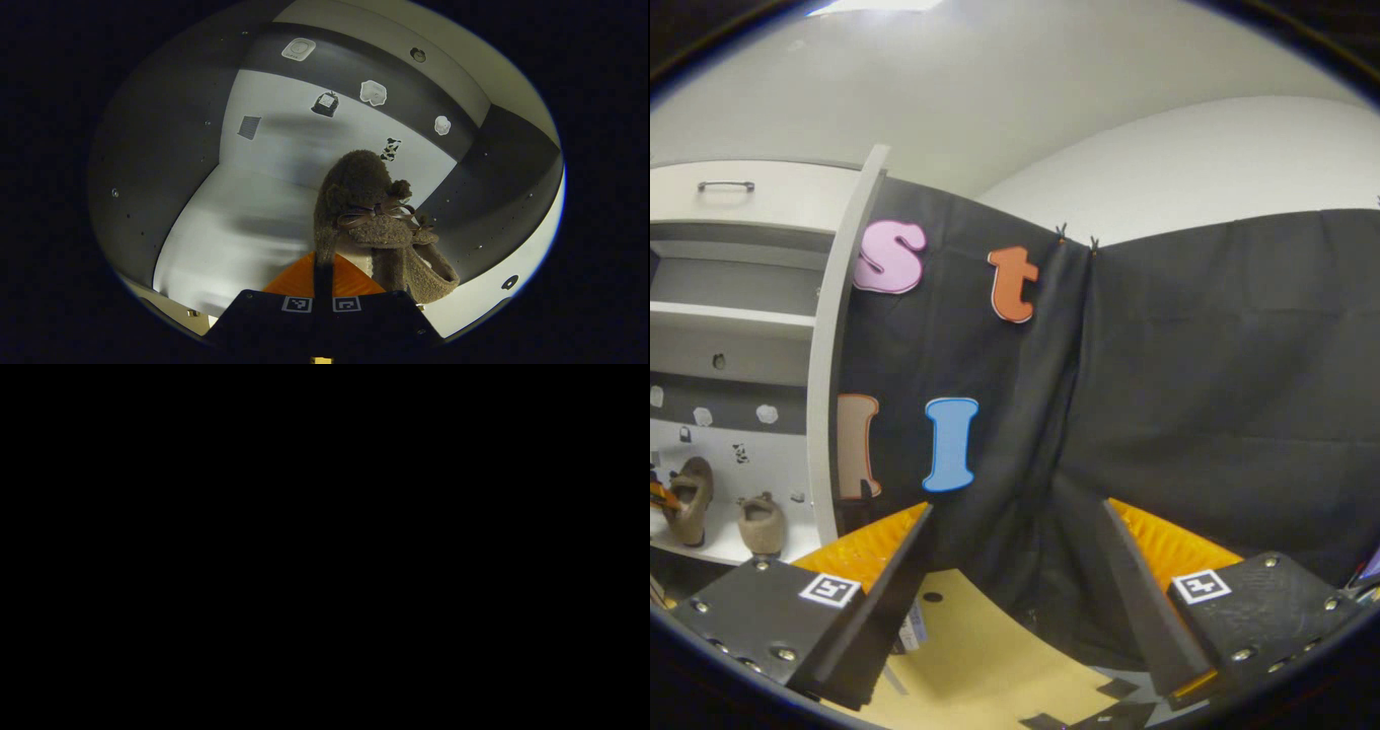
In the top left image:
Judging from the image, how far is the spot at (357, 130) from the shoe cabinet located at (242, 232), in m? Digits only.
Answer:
0.23
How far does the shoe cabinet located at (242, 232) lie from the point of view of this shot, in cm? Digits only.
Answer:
17
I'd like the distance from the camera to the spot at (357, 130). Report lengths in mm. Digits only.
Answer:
237
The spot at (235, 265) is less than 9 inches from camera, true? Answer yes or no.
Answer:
Yes
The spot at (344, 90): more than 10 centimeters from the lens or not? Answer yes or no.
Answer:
Yes
